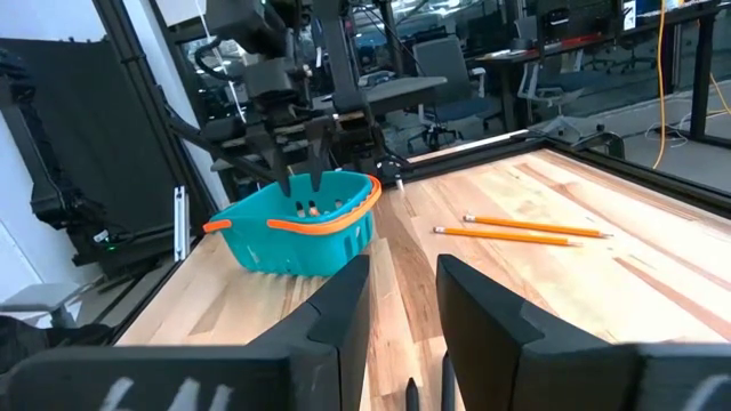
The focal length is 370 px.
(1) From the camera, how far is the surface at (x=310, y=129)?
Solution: 42.4 centimeters
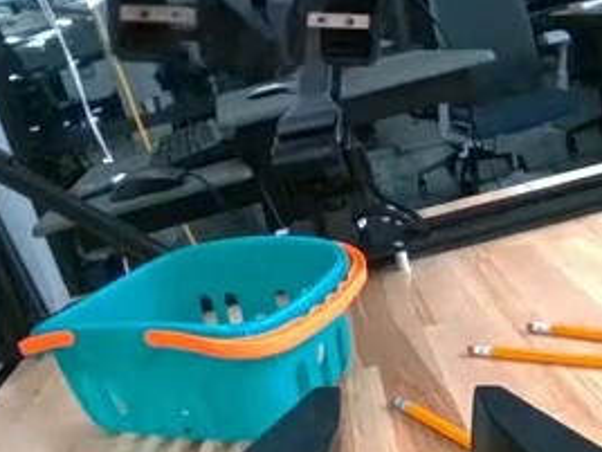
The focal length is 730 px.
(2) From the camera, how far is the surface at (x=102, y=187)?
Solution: 125.0 centimeters
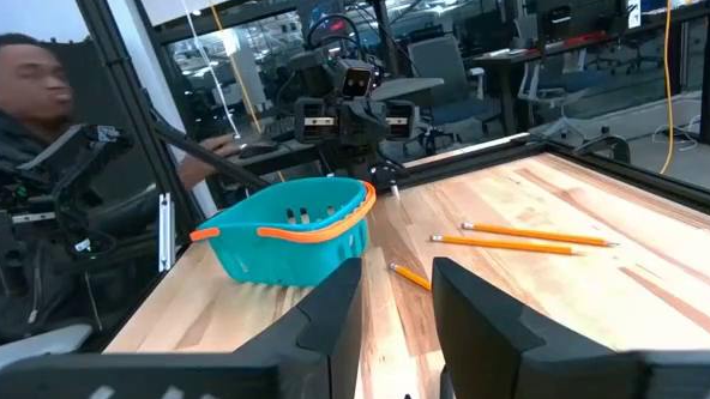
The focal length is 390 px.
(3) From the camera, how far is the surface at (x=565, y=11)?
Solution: 245.1 centimeters
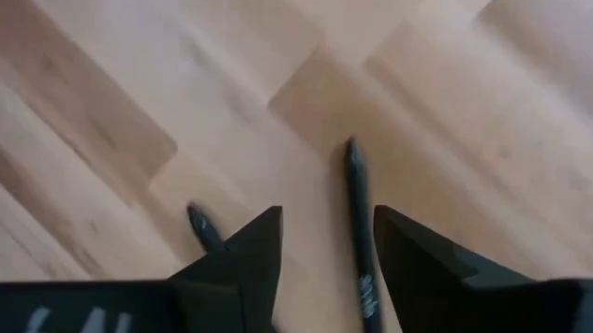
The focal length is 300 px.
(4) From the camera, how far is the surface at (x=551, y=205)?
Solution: 13.9 centimeters
